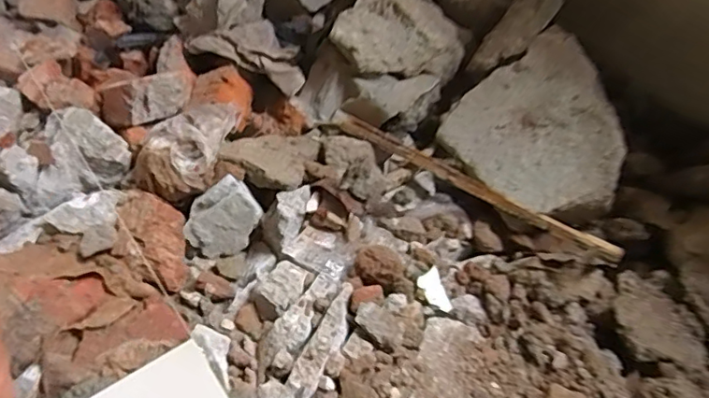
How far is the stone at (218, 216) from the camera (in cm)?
49.4
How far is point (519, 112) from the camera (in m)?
0.486
